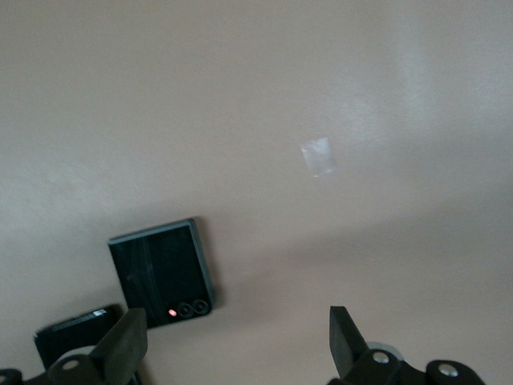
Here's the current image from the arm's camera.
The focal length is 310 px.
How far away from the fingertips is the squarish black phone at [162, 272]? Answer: 4.7in
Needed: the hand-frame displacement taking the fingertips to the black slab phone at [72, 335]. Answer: 6.0in left / 2.7in down / 3.8in forward
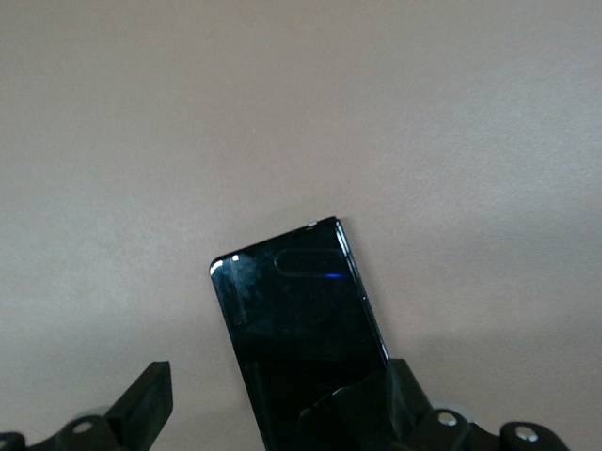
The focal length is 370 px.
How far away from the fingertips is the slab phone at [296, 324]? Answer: 0.9in
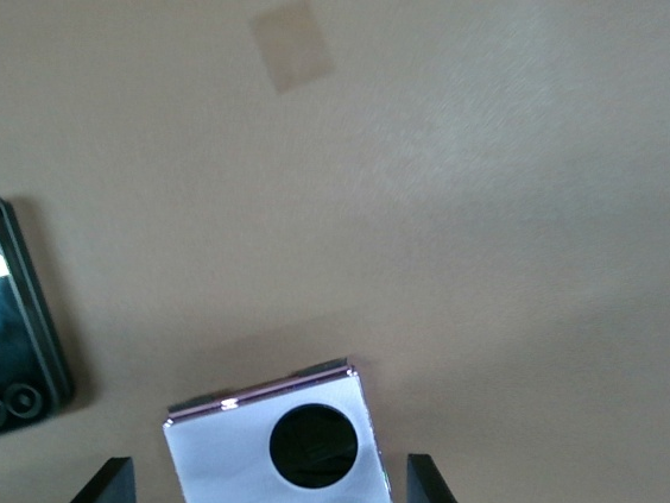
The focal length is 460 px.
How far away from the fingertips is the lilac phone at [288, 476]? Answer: 0.3in
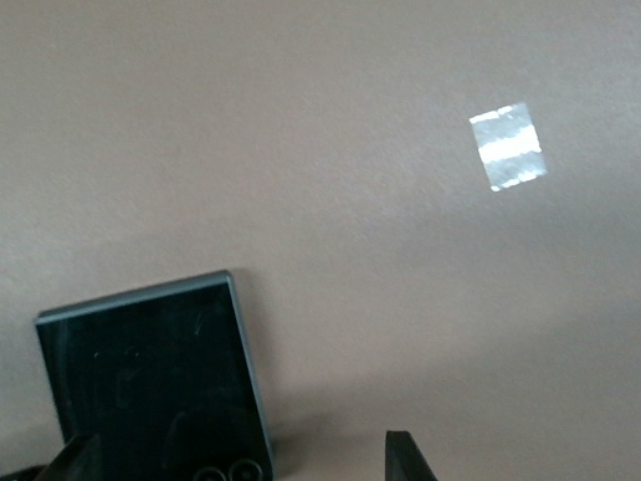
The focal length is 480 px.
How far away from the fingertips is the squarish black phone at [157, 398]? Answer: 1.4in
